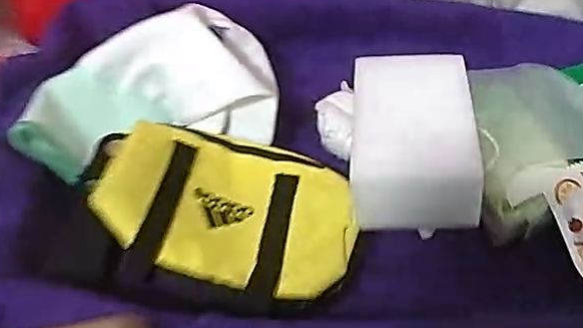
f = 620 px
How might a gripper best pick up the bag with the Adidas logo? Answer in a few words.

Grip a strap and lift gently

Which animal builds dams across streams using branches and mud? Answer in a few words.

The beaver

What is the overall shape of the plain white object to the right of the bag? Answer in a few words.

A rectangular block

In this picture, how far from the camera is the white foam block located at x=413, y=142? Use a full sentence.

The camera sees the white foam block located at x=413, y=142 at a depth of 23.6 centimetres.

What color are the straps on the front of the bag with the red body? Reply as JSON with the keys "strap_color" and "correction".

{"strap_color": "black", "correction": "The body of the bag is yellow, not red."}

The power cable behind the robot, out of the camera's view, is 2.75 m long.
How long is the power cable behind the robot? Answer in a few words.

2.75 m

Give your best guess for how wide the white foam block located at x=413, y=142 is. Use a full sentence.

For the white foam block located at x=413, y=142, the width is 5.2 centimetres.

